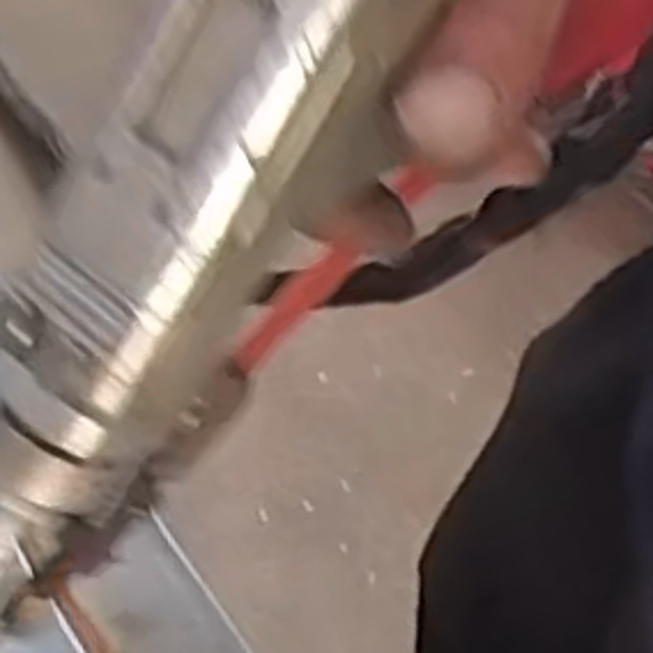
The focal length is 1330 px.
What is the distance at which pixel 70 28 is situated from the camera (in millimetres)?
1715

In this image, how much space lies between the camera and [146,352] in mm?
234

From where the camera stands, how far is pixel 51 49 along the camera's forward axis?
1.69 m

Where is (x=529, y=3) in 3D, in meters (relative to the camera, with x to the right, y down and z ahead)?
(0.036, -0.058, 0.243)

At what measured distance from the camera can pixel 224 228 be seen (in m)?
0.23

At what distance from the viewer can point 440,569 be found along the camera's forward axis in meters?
0.92

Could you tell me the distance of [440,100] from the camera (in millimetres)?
239

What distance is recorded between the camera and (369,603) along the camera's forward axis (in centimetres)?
137.5

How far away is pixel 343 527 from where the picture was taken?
1368mm

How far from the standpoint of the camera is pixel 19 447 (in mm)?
247

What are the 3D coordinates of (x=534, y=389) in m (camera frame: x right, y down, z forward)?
(0.107, 0.032, 0.712)
